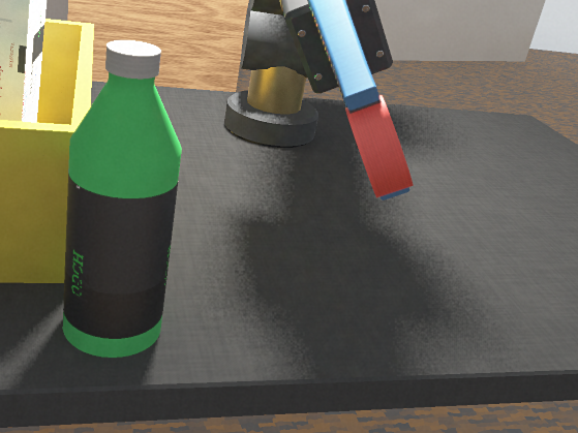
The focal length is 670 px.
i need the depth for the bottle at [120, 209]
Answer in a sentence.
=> The camera sees the bottle at [120, 209] at a depth of 374 millimeters.
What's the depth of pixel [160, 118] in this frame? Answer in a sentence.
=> The camera is separated from pixel [160, 118] by 375 millimeters.
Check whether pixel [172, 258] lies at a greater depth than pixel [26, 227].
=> Yep.
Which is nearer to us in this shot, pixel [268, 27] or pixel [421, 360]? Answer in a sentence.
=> From the camera's viewpoint, the closer of pixel [268, 27] and pixel [421, 360] is pixel [421, 360].
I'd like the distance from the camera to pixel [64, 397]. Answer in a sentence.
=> The camera sees pixel [64, 397] at a depth of 395 millimeters.
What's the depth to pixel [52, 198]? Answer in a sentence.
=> The distance from the camera to pixel [52, 198] is 447 millimeters.
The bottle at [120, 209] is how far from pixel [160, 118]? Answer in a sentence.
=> The distance of pixel [160, 118] from the bottle at [120, 209] is about 57 millimeters.
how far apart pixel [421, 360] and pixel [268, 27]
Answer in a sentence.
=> Pixel [268, 27] lies at a distance from pixel [421, 360] of about 414 millimeters.
